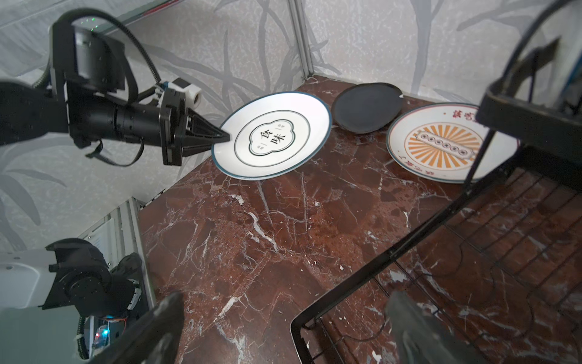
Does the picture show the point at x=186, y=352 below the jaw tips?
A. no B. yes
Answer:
B
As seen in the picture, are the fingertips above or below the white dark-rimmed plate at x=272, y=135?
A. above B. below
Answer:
B
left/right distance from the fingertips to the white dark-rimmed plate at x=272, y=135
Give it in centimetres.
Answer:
left 1.5 centimetres
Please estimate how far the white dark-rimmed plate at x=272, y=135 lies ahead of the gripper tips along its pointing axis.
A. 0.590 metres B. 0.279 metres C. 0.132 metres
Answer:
B
